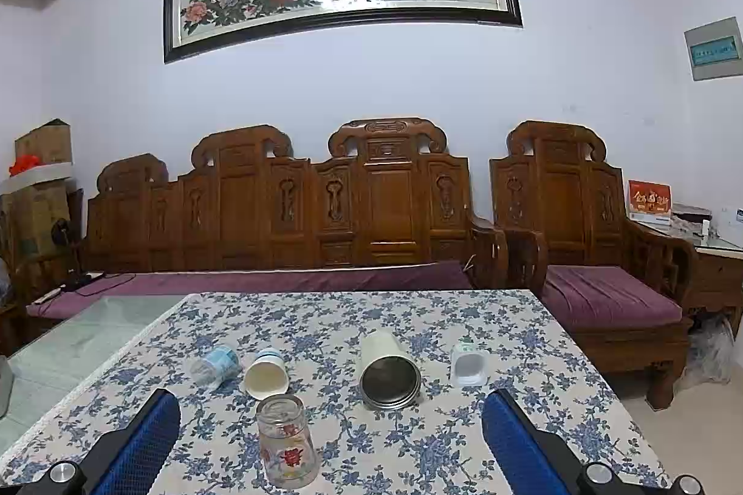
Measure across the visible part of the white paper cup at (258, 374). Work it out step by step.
Actual size: about 7.1 cm
Opposite edges: (243, 379), (285, 367)
Size in the image = sqrt((285 - 243)^2 + (379 - 367)^2) = 44 px
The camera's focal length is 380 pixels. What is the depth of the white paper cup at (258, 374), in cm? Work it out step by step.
Distance = focal length * actual size / size in the image = 380 * 7.1 / 44 = 61.3 cm
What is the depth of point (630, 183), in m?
1.34
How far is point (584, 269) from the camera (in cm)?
132.4
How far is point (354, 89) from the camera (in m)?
1.54
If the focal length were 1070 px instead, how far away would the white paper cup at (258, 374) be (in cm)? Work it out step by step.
Distance = focal length * actual size / size in the image = 1070 * 7.1 / 44 = 172.7 cm
